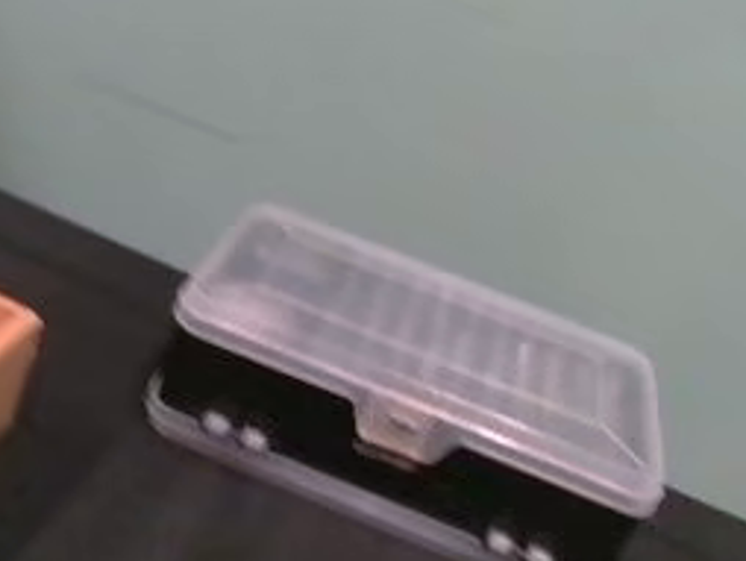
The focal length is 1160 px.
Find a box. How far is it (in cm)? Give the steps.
Pixel: (427, 403)
Edges: (176, 302), (660, 500)
Size in the image = sqrt((660 - 176)^2 + (500 - 302)^2) = 523 px
Actual size: about 15.4 cm
Depth = focal length * actual size / size in the image = 1160 * 15.4 / 523 = 34.2 cm
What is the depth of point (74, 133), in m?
0.780
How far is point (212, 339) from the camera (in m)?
0.354
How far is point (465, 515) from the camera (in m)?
0.355
